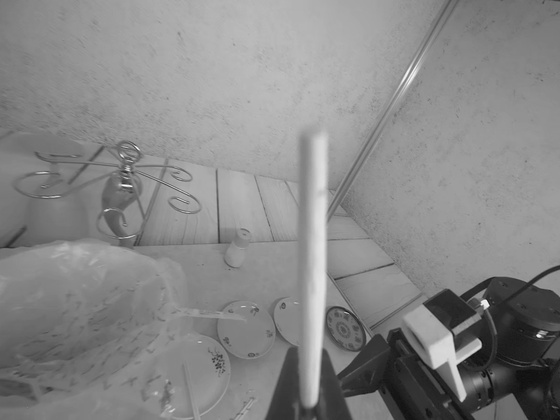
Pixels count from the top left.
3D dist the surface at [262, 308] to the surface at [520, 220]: 69.7cm
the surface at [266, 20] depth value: 51.4cm
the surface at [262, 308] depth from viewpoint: 65.6cm
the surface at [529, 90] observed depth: 53.8cm
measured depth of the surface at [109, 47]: 44.4cm
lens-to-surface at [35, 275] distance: 29.3cm
